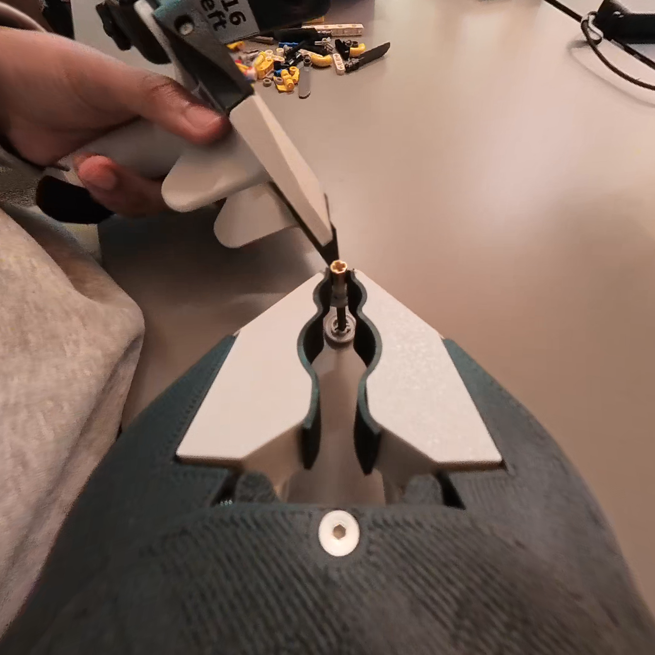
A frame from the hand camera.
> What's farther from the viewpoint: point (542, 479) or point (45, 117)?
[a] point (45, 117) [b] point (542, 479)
[a] point (45, 117)
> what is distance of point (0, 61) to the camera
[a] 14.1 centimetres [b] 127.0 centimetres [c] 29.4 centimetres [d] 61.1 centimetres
[a] 14.1 centimetres
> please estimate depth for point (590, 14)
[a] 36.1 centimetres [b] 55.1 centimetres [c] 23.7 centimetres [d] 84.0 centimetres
[a] 36.1 centimetres
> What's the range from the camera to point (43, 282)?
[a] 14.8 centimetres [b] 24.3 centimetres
[a] 14.8 centimetres
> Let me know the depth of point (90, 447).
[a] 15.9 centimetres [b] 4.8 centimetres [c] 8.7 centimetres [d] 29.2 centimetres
[a] 15.9 centimetres
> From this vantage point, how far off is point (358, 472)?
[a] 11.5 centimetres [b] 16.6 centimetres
[b] 16.6 centimetres
